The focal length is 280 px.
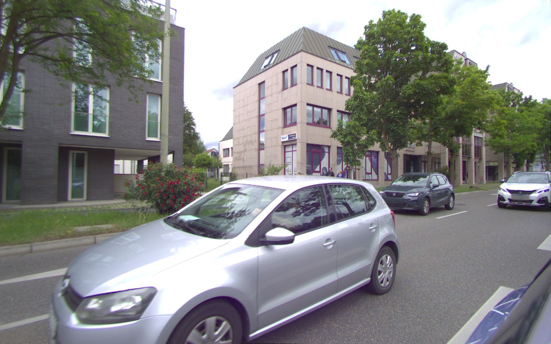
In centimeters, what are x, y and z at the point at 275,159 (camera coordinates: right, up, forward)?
(35, 84, 2634)

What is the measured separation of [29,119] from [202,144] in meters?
60.0

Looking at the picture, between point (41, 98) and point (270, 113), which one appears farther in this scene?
point (270, 113)

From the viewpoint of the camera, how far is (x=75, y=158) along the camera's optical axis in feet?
52.0

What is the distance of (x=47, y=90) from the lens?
1390 centimetres

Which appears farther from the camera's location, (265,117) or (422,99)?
(265,117)

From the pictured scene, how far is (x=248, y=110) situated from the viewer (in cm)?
3055

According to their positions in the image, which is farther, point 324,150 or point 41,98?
point 324,150

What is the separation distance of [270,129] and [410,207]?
60.6 ft

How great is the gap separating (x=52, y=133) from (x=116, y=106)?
3176 mm

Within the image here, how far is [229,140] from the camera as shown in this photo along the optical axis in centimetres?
5859

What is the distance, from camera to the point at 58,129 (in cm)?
1411

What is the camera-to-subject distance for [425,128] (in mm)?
24834

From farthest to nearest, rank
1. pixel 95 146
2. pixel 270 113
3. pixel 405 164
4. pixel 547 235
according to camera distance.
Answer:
1. pixel 405 164
2. pixel 270 113
3. pixel 95 146
4. pixel 547 235

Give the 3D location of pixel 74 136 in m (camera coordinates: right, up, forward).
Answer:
(-10.04, 1.60, 14.48)

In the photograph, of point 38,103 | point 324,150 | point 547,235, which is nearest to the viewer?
point 547,235

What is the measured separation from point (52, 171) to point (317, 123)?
1890cm

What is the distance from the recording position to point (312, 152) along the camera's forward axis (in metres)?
24.6

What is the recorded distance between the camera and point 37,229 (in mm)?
5901

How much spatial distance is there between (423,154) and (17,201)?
122ft

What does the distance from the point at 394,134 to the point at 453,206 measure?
274 inches

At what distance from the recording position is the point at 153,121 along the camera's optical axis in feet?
55.9

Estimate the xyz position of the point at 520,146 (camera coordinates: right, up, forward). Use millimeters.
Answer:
(26937, 2307, 30907)
